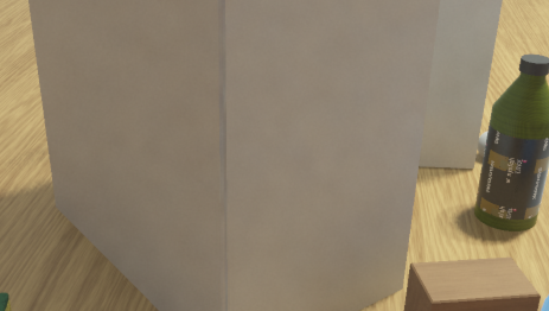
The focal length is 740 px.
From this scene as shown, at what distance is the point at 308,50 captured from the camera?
0.534 meters

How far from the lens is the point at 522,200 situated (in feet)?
2.658

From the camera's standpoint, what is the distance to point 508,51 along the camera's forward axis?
140.9cm

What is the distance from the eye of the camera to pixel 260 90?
519 millimetres

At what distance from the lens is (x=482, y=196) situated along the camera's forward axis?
0.837m

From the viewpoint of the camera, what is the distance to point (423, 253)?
78.3 centimetres

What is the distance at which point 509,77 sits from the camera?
1.280 metres

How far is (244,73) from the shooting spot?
505 mm

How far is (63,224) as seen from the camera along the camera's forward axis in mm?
816
